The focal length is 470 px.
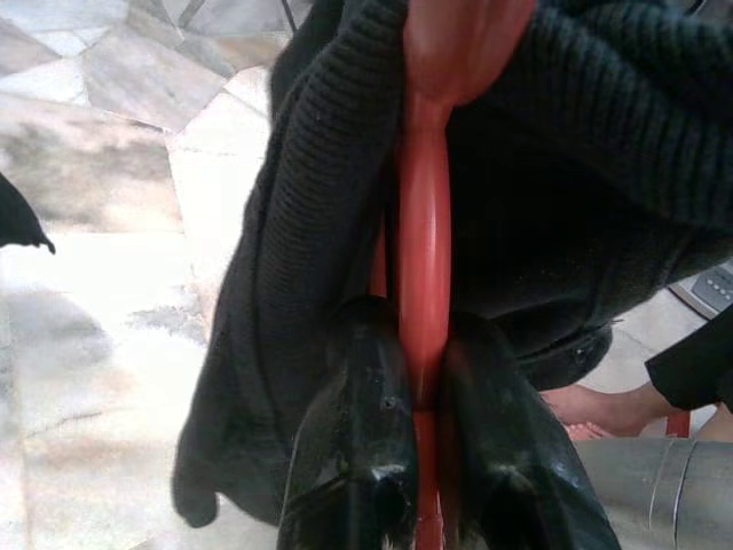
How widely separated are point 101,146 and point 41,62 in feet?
0.920

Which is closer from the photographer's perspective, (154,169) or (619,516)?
(619,516)

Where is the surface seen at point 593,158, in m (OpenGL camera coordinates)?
(0.031, 0.016, -0.064)

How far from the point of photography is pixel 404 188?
0.075 m

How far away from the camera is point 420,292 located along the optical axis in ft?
0.247

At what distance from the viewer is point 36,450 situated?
0.646m

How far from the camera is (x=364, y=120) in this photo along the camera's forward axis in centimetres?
6.9

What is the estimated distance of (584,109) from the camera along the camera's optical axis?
0.061m

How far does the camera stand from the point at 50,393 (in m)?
0.688

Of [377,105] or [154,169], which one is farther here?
[154,169]

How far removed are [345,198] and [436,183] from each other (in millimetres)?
16

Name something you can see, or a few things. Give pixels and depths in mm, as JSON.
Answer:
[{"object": "red bar", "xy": [424, 230], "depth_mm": 74}]

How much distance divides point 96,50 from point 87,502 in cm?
97.7

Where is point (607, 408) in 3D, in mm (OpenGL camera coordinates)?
(435, -243, -854)

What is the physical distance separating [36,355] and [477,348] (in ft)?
2.749

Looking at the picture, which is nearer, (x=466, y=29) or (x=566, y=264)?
(x=466, y=29)

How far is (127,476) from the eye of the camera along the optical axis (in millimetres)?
660

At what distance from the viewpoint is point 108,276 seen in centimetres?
80.6
